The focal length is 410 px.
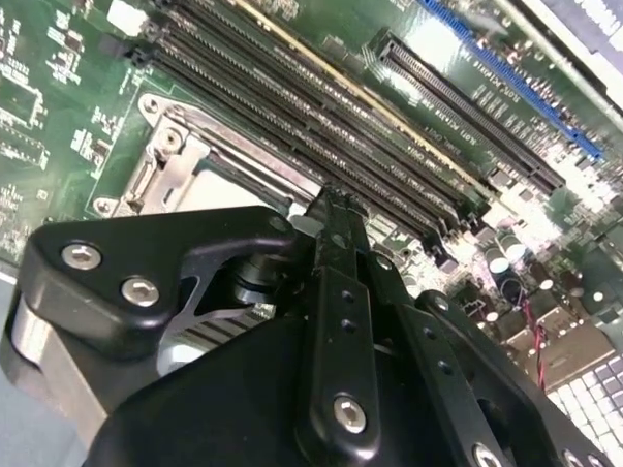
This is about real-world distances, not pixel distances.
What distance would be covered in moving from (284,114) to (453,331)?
0.097 meters

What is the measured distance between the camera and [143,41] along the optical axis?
135mm

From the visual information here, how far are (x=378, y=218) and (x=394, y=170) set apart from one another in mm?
24

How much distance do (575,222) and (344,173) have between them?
0.105 m

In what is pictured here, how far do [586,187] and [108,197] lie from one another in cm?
20.4

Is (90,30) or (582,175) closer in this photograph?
(90,30)

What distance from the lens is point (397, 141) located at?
0.522ft

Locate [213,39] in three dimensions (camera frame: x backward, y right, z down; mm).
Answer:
(-140, -34, -66)

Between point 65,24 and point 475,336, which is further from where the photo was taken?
point 65,24

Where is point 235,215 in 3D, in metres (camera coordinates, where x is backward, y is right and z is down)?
(-0.104, -0.019, -0.005)

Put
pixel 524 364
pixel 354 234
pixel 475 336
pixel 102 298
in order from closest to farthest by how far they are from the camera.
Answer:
pixel 102 298 < pixel 475 336 < pixel 354 234 < pixel 524 364

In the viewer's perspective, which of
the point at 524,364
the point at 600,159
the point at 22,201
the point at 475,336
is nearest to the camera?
the point at 475,336

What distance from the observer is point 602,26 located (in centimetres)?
7.5

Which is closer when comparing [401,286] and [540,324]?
[401,286]

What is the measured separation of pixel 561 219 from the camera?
179mm

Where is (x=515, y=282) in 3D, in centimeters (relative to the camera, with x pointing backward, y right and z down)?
(-18.2, 9.0, 2.2)

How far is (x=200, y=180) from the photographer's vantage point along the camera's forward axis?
0.543ft

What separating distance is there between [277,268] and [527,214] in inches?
4.93

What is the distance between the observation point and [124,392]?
0.064 m

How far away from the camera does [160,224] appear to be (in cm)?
8.8

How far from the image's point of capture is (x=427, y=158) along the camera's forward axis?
16.3cm

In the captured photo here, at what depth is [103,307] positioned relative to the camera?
0.064m

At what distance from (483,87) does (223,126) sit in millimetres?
97
